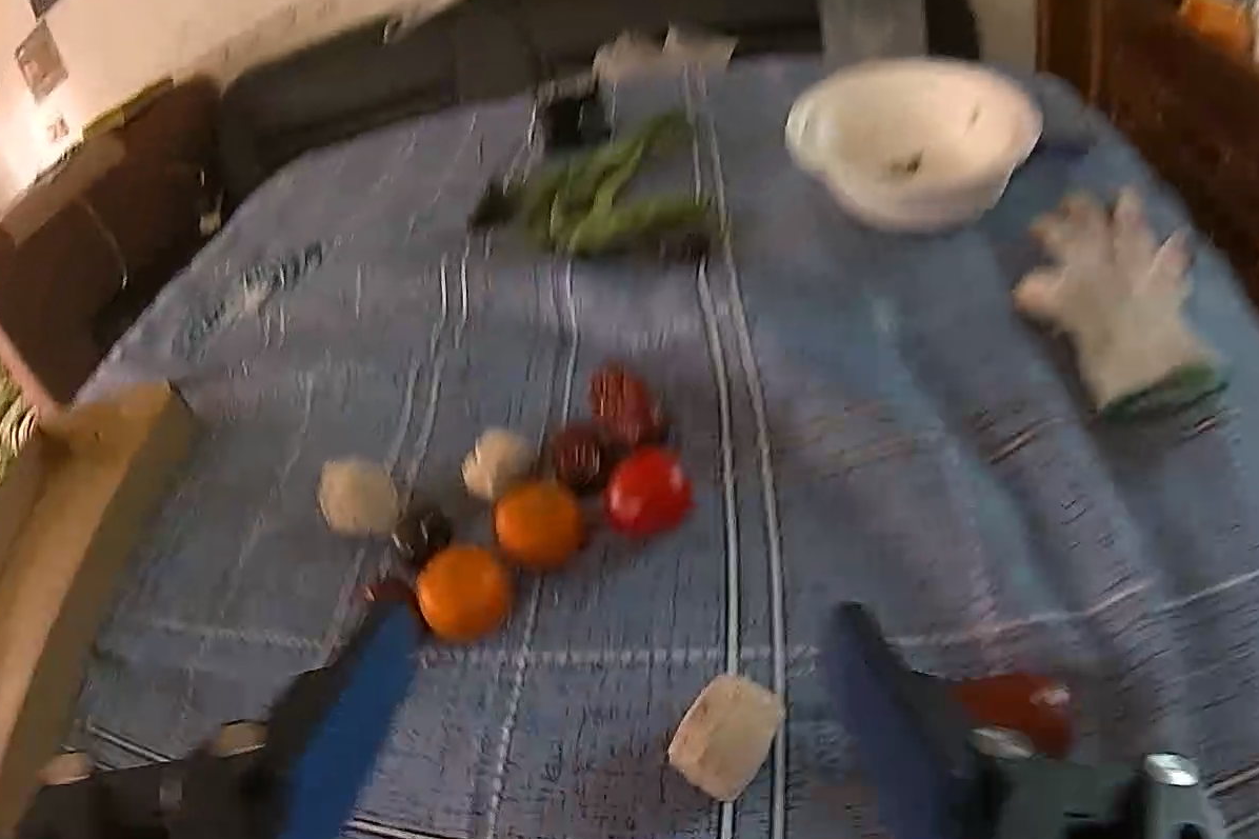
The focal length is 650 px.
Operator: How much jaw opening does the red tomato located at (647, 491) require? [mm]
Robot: Roughly 31mm.
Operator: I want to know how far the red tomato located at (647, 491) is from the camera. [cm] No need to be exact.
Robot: It's 23cm away.
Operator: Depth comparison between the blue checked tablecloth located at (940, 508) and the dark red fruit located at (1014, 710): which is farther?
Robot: The blue checked tablecloth, it's more distant.
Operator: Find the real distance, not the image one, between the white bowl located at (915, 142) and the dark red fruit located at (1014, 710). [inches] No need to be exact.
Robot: Roughly 14in.
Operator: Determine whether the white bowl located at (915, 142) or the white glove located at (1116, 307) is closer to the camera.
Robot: It's the white glove.
